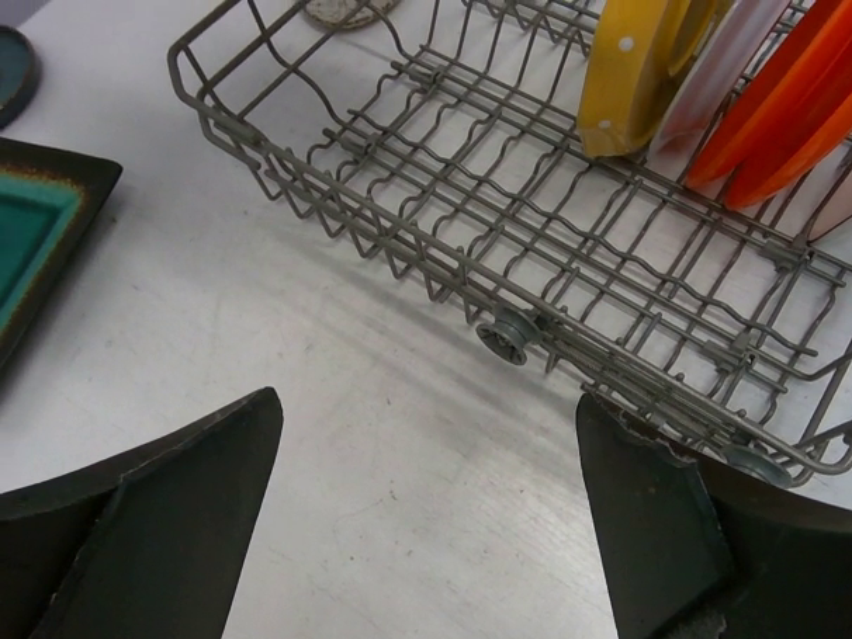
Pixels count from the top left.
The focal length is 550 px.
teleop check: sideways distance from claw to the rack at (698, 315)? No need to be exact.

Right by 16cm

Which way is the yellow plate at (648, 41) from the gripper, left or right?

Right

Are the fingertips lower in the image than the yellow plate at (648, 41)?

Yes

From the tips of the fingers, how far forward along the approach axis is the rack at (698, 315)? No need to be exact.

15cm

